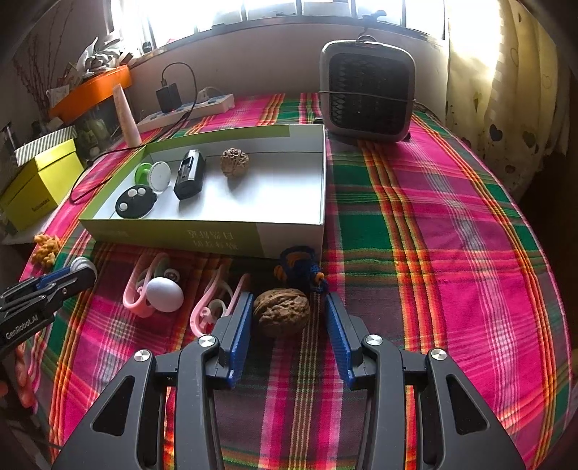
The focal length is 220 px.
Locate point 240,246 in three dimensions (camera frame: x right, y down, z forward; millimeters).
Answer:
(-30, 2, 142)

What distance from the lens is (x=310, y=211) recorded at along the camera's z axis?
0.570ft

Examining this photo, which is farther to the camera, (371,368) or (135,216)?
(135,216)

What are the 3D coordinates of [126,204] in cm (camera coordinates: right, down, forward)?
(-16.0, -3.8, 17.9)

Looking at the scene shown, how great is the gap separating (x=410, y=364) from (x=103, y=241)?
270 mm

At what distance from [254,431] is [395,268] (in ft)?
0.429

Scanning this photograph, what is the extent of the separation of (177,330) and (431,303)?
0.162 m

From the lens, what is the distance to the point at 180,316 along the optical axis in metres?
0.127

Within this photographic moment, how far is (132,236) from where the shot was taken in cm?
15.6

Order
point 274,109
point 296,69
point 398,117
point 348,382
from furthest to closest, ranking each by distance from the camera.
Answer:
point 296,69, point 274,109, point 398,117, point 348,382

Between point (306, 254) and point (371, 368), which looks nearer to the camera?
point (371, 368)

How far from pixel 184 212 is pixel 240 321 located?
0.137m

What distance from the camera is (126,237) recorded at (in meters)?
0.159

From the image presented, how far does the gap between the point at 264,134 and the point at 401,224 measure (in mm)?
166

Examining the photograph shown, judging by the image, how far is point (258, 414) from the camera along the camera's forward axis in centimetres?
8.9

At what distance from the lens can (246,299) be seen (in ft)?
0.353

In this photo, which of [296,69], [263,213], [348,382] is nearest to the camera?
[348,382]

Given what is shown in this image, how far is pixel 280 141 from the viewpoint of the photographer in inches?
8.90

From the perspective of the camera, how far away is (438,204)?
17.2 centimetres

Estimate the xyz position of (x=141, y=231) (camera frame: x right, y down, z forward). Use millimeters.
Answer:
(-114, -9, 147)

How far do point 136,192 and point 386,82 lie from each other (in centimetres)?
29.2

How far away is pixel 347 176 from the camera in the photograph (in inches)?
7.99

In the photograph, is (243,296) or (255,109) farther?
(255,109)
